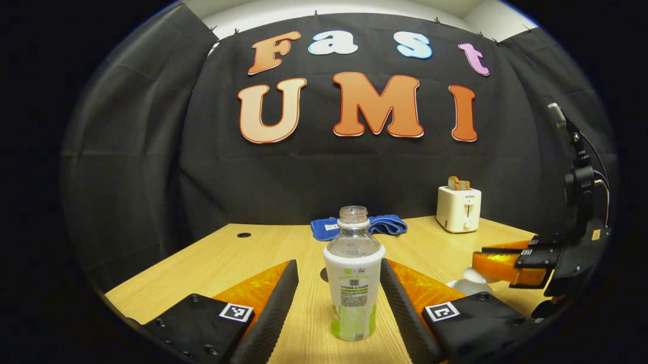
* **camera range to point (x=390, y=229):** 59.5 cm.
* **point (x=316, y=163) distance from point (x=184, y=168):** 61.4 cm.
* **point (x=341, y=247) to point (x=275, y=211) dist:** 62.6 cm.
* **point (x=341, y=247) depth:** 16.5 cm.
* **point (x=316, y=163) vs point (x=212, y=276) farther:** Point (x=316, y=163).
* **point (x=390, y=229) / point (x=212, y=276) distance:** 56.2 cm.
